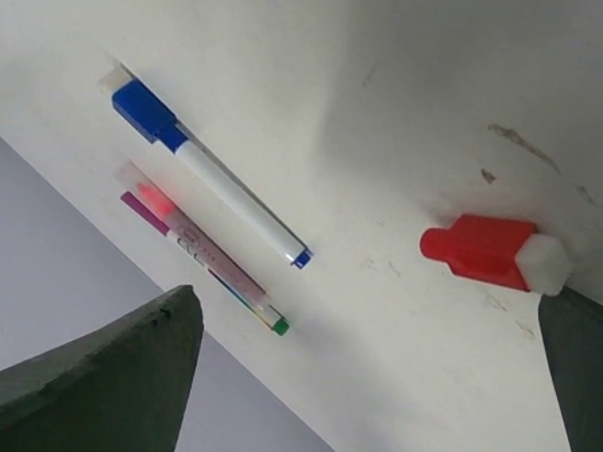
**To slide the blue cap located at (x=138, y=105) until it touches the red cap located at (x=480, y=242), which way, left or right, must the blue cap located at (x=138, y=105) be pushed as seen in the image?**
right

**Reading the objects left to right like words in a sentence, does the blue cap located at (x=138, y=105) come after or before the red cap located at (x=480, y=242)?**
before

**If the two objects were slid sideways until they lined up along the camera's line of sight, which would be blocked from view, the blue cap located at (x=138, y=105) or the red cap located at (x=480, y=242)?**
the blue cap

